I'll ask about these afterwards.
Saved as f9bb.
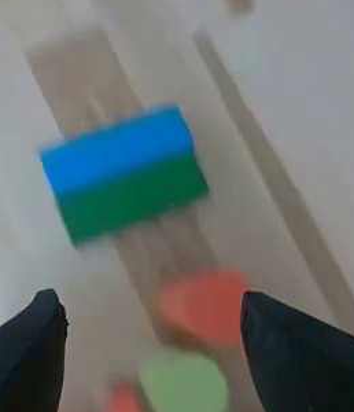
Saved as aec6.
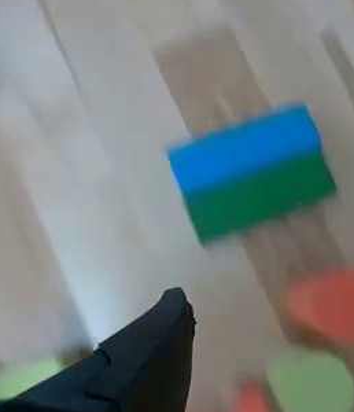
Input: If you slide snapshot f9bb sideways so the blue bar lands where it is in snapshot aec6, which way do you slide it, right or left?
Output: right
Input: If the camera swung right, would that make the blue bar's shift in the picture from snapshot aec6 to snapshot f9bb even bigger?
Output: yes
